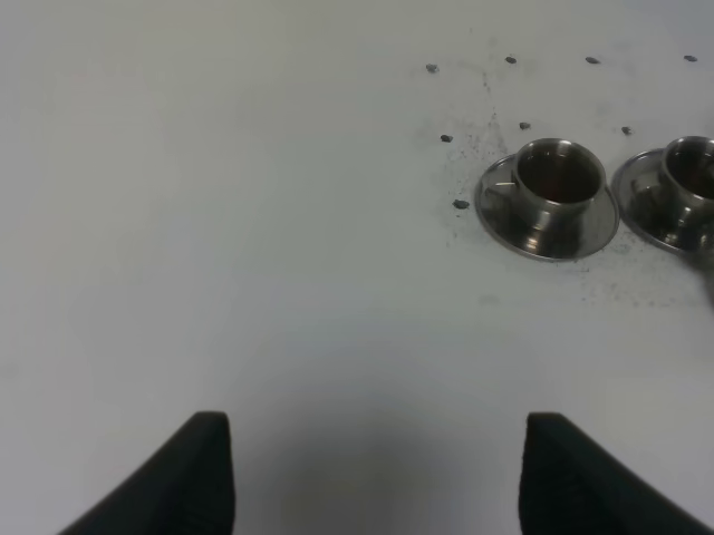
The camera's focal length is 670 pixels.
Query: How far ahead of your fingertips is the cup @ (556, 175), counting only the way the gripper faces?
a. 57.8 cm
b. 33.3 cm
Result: b.
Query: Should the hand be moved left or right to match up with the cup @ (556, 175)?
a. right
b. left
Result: a.
